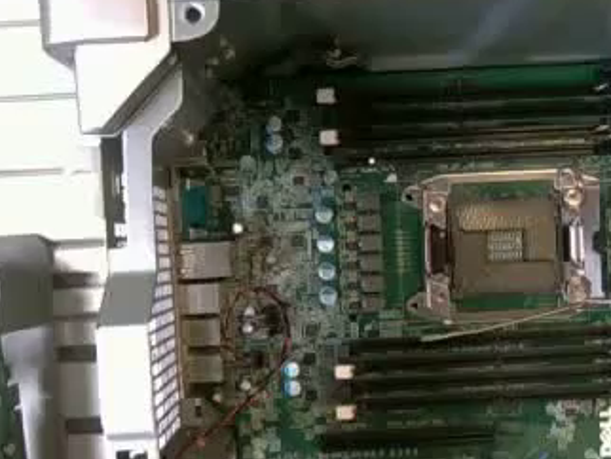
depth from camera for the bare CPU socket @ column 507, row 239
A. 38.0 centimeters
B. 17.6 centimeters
A. 38.0 centimeters
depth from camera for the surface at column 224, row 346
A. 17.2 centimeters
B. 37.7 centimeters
B. 37.7 centimeters
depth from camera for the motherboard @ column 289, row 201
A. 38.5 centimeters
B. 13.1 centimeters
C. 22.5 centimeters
A. 38.5 centimeters
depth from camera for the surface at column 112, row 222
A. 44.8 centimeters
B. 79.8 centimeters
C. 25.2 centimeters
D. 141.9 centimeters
C. 25.2 centimeters
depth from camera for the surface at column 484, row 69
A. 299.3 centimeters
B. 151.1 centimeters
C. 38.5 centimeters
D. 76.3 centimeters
C. 38.5 centimeters
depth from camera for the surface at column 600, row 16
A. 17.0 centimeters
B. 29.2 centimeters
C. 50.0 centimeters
B. 29.2 centimeters
